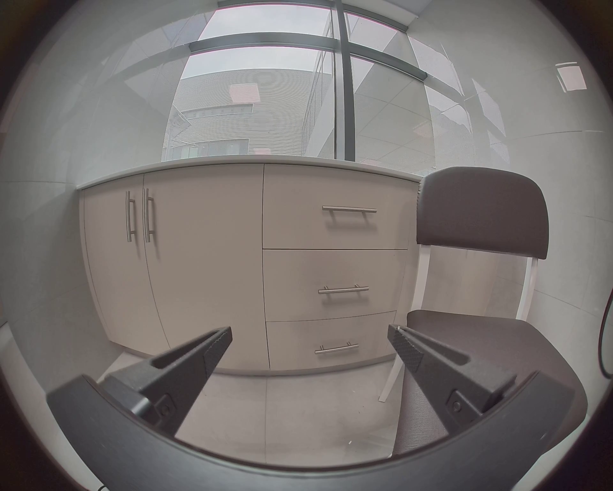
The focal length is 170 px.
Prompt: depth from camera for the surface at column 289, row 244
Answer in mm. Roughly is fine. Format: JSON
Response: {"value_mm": 432}

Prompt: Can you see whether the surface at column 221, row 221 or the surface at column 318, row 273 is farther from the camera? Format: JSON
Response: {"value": "surface at column 318, row 273"}

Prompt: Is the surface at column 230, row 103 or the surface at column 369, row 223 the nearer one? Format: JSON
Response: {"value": "surface at column 369, row 223"}

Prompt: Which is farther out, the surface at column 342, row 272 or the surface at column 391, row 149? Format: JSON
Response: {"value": "surface at column 391, row 149"}

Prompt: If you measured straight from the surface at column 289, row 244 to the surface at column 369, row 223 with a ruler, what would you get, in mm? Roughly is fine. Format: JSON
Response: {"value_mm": 237}

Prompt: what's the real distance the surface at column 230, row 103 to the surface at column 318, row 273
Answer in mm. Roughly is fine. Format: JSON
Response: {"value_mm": 1136}

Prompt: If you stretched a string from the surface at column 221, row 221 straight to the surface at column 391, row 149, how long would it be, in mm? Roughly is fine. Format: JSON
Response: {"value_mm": 1044}

